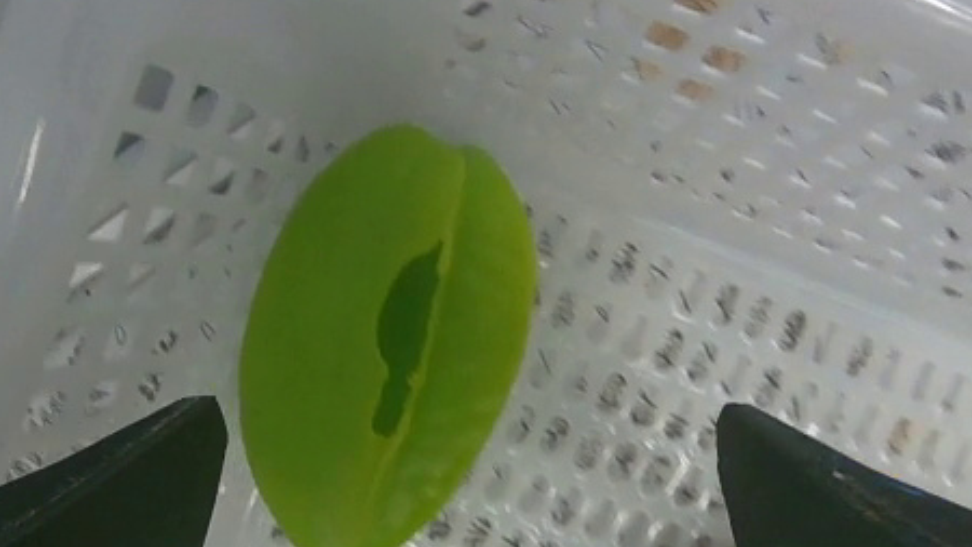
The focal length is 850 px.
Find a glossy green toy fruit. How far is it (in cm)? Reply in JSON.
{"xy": [389, 323], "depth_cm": 16.5}
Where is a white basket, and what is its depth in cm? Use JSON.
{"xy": [845, 167], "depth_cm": 15.7}
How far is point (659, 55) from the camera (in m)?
0.14
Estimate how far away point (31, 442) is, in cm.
13.4
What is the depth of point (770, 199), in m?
0.18
